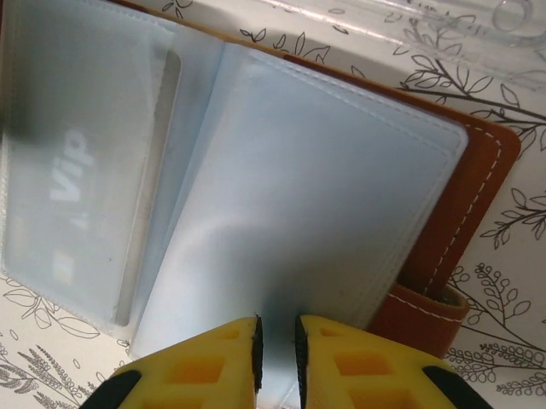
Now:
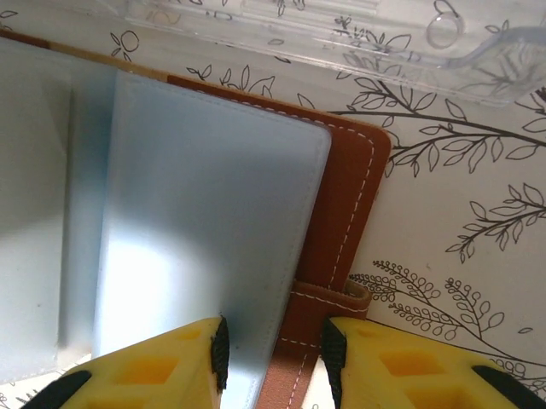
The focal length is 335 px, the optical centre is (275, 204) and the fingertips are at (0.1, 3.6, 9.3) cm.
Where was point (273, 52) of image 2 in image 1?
[332, 22]
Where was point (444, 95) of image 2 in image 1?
[500, 79]
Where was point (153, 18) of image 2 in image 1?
out of view
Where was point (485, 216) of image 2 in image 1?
[525, 204]
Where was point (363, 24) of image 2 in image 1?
[428, 1]
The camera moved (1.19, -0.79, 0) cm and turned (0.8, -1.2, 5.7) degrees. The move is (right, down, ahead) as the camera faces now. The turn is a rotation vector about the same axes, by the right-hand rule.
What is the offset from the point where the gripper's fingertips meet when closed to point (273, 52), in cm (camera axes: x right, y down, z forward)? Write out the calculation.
In image 1: (332, 22)
Lens distortion: small
Corrected for the turn = (332, 22) rotated by (-0.8, 1.2, -5.7) degrees = (321, 22)
Parallax in x = 321 − 273 = 48 px
Pixels from centre = 321 − 275 = 46 px
Depth = (focal length × move right − pixels from centre × move ahead) / parallax = (335 × 1.19 − 46 × 0) / 48 = (398.65 − 0) / 48 = 398.65 / 48 = 8.3 cm
Right of the camera = (x − centre x) × depth / focal length = (273 − 275) × 8.3 / 335 = 0.0 cm
Down from the camera = (y − centre y) × depth / focal length = (52 − 204) × 8.3 / 335 = -3.8 cm
From the fingertips = (right, down, depth) − fingertips = (0.0, -3.8, 8.3) − (0.1, 3.6, 9.3) = (-0.1, -7.4, -1.0) cm
Between the fingers? no
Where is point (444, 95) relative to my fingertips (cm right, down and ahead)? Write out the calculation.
In image 1: (500, 79)
Lens distortion: small
Corrected for the turn = (500, 79) rotated by (-0.8, 1.2, -5.7) degrees = (496, 60)
Parallax in x = 496 − 444 = 52 px
Pixels from centre = 496 − 275 = 221 px
Depth = (focal length × move right − pixels from centre × move ahead) / parallax = (335 × 1.19 − 221 × 0) / 52 = (398.65 − 0) / 52 = 398.65 / 52 = 7.7 cm
Right of the camera = (x − centre x) × depth / focal length = (444 − 275) × 7.7 / 335 = 3.9 cm
Down from the camera = (y − centre y) × depth / focal length = (95 − 204) × 7.7 / 335 = -2.5 cm
From the fingertips = (right, down, depth) − fingertips = (3.9, -2.5, 7.7) − (0.1, 3.6, 9.3) = (3.8, -6.1, -1.6) cm
Between the fingers? no
